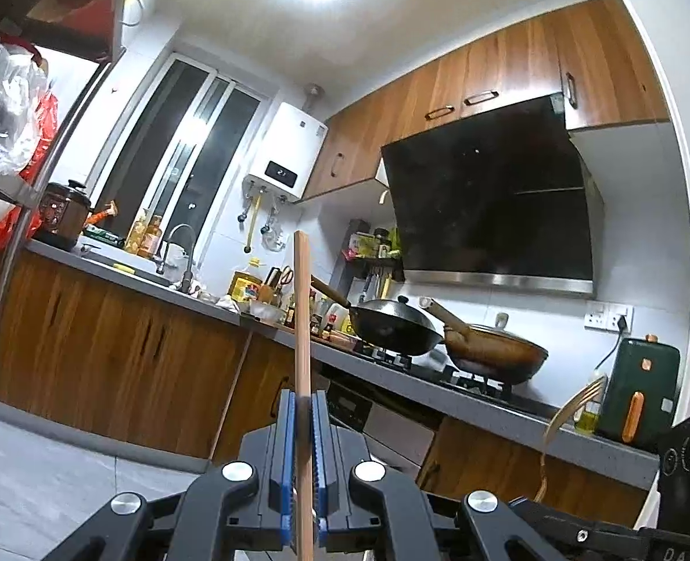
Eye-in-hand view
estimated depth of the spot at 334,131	208.4 cm
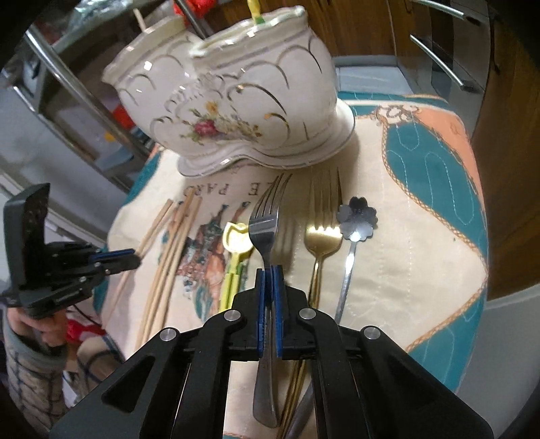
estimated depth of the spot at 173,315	15.2 cm
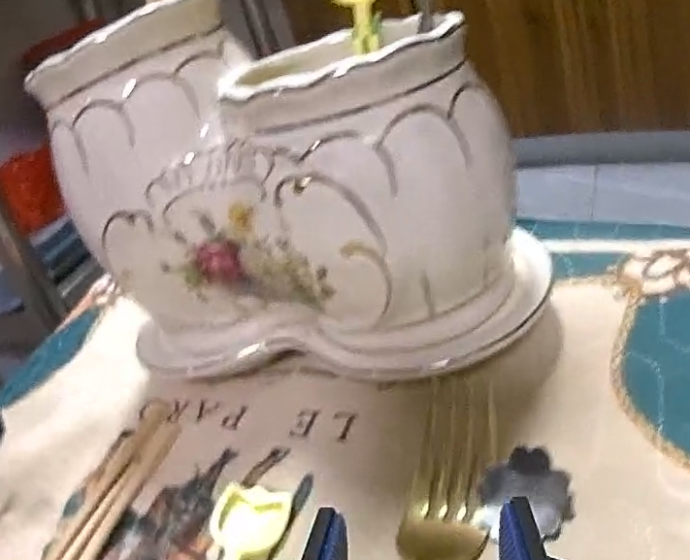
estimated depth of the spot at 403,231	16.9 cm
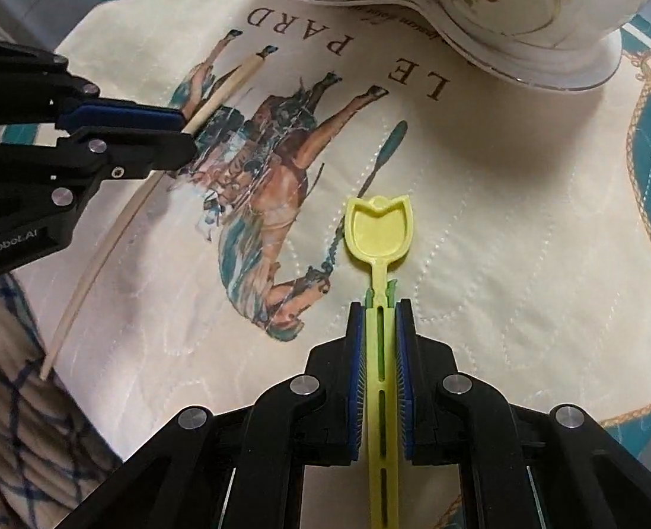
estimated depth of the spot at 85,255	15.2 cm
